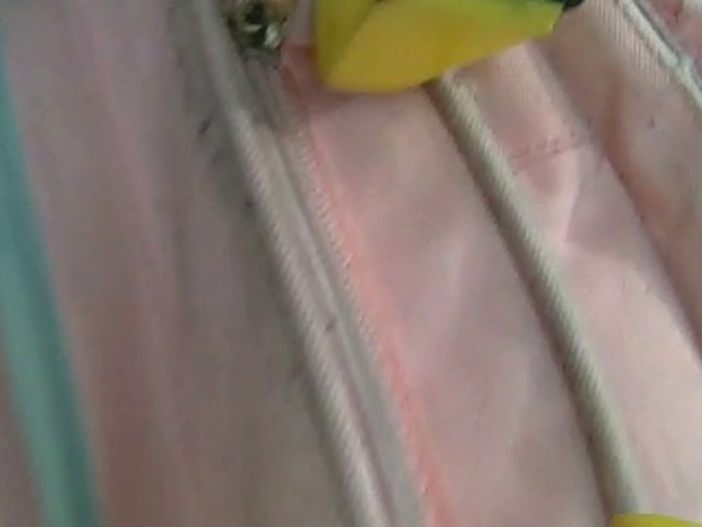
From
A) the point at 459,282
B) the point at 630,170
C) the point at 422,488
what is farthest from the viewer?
the point at 630,170

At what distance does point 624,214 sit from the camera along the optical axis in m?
0.164

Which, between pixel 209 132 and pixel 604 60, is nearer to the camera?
pixel 209 132

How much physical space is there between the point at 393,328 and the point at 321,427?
2.5cm

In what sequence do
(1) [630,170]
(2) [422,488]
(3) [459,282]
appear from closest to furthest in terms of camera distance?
1. (2) [422,488]
2. (3) [459,282]
3. (1) [630,170]

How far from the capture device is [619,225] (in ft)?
0.533

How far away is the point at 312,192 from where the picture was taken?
0.139 m

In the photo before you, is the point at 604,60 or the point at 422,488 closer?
the point at 422,488

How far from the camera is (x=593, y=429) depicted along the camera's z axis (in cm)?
13.4

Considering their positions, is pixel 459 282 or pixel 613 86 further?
pixel 613 86

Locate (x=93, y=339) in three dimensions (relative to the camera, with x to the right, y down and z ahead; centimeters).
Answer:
(-4.5, 1.3, 14.8)

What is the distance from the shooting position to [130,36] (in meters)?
0.159

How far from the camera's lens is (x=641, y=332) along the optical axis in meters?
0.152

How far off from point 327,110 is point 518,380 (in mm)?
58

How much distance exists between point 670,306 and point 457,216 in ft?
0.139

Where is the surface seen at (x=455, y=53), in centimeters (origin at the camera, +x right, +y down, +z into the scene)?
(1.7, -3.4, 14.0)

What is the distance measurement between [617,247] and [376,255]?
4.7cm

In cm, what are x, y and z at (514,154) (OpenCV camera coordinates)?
(3.0, -2.0, 16.0)

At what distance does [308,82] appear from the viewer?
0.507 feet

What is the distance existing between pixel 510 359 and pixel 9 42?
0.118 m

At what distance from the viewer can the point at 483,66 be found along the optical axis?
0.539 ft

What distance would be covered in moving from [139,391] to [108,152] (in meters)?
0.045

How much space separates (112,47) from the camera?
161 millimetres
